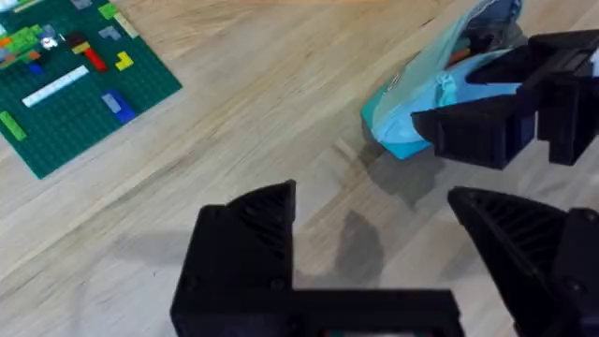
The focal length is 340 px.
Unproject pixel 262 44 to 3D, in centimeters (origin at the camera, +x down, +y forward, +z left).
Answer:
(-15.1, 40.2, 4.0)

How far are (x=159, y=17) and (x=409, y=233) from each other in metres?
0.370

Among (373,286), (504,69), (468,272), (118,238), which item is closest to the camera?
(504,69)

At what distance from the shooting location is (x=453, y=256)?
0.377 m

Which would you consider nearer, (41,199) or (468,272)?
(41,199)

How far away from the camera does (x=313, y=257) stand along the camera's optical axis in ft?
1.142

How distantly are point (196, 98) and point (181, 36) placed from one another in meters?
0.079

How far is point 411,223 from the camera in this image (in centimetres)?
37.8

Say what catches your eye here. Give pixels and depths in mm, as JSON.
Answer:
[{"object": "green baseplate", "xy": [65, 84], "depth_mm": 341}]

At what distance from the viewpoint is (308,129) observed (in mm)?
384

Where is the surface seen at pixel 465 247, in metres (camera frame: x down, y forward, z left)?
(0.085, 0.382, -0.190)

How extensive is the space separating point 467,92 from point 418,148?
0.082 meters

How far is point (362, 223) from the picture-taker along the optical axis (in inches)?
14.47

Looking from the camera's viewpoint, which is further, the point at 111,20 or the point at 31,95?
the point at 111,20

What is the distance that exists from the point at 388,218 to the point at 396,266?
0.051 metres

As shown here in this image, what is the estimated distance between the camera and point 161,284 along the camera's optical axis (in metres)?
0.316

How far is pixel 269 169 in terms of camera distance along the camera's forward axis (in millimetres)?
364

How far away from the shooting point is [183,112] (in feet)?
1.190
